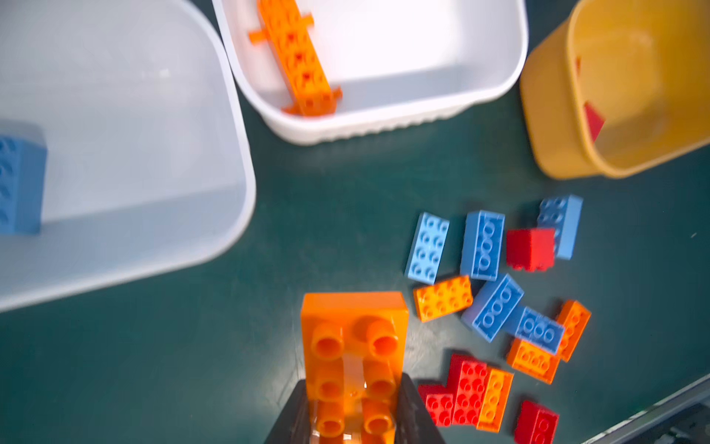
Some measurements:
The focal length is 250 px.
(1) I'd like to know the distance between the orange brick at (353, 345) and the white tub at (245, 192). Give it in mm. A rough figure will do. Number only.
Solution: 125
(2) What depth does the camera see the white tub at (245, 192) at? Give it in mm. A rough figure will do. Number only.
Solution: 162
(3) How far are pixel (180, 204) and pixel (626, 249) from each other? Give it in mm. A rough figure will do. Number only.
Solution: 536
